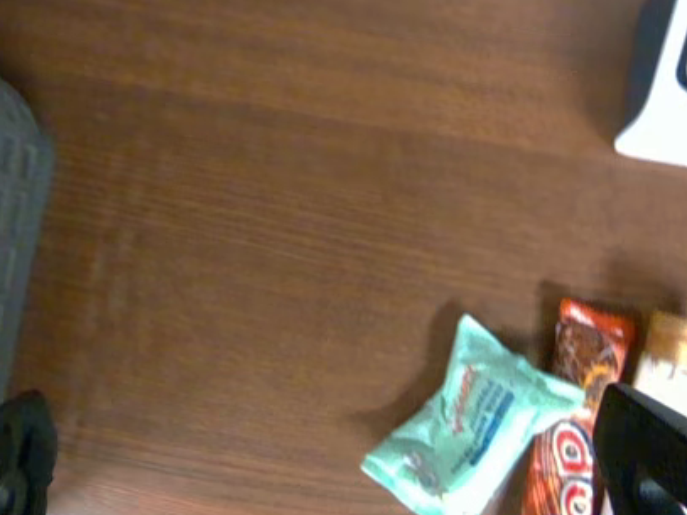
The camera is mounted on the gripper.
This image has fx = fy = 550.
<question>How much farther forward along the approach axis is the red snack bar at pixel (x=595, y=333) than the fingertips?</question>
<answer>approx. 221 mm</answer>
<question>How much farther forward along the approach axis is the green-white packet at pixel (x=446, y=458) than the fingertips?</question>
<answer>approx. 175 mm</answer>
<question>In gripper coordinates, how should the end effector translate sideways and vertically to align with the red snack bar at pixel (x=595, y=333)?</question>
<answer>175 mm right and 149 mm down</answer>
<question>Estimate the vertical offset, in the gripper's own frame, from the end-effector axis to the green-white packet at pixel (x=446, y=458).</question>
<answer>212 mm down</answer>
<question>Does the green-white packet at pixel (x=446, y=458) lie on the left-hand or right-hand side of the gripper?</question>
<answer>right</answer>
